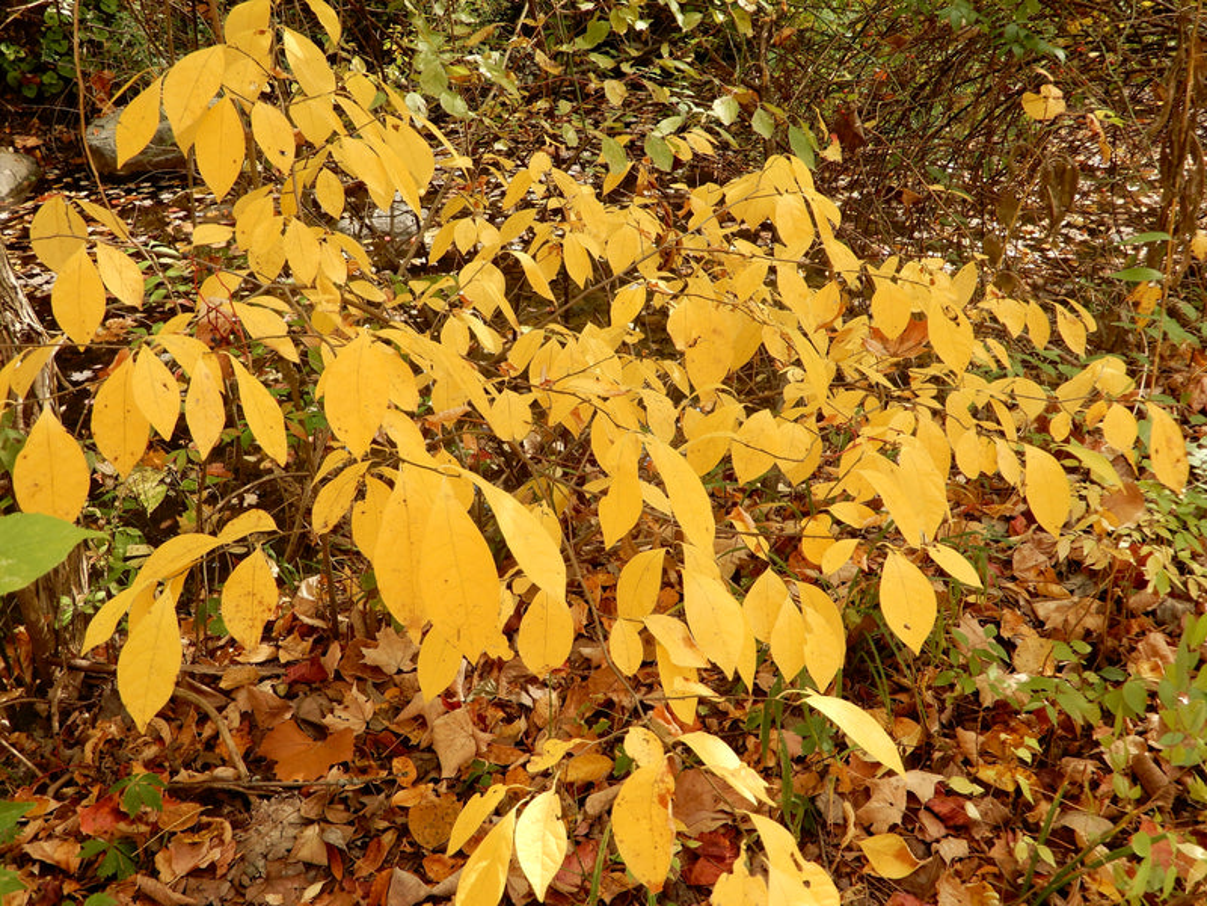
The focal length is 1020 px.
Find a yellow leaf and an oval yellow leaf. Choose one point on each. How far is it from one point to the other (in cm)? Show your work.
Yellow leaf: pixel (459, 577), depth ≈ 61.2 cm
Oval yellow leaf: pixel (150, 662), depth ≈ 71.6 cm
Difference in the image plane ≈ 24.3 cm
Depth difference = 71.6 - 61.2 = 10.4 cm
Distance = √(difference in the image plane² + depth difference²) = √(24.3² + 10.4²) = 26.4 cm
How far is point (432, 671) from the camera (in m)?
0.843
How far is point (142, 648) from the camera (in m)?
0.715
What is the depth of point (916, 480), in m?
0.913
